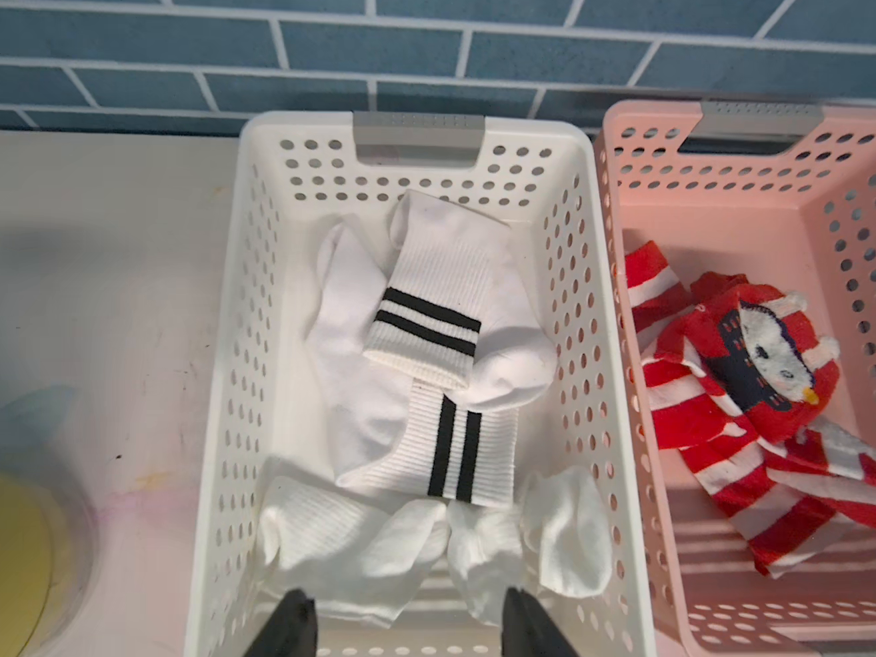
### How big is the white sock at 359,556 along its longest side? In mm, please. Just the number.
101

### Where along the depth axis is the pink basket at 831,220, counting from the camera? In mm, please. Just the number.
338

